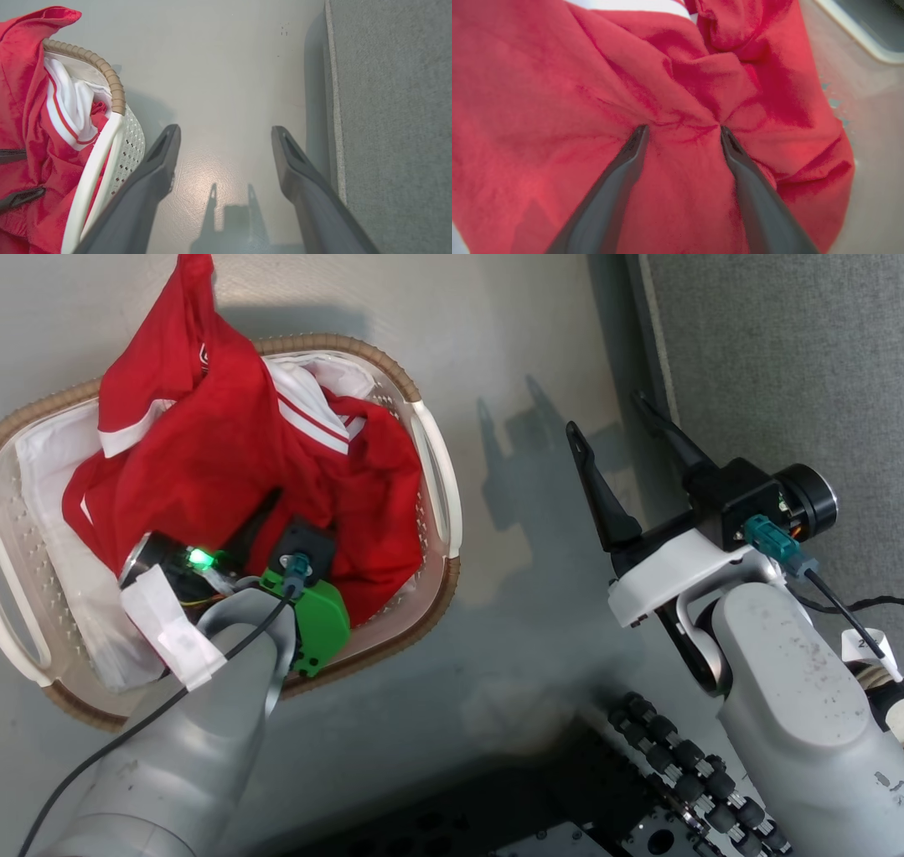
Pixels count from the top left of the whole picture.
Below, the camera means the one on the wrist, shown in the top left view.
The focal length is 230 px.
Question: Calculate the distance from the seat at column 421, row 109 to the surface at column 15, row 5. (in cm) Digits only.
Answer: 63.1

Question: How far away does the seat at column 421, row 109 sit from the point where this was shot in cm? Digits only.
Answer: 13.1

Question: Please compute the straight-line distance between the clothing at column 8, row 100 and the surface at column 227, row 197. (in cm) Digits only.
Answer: 26.3

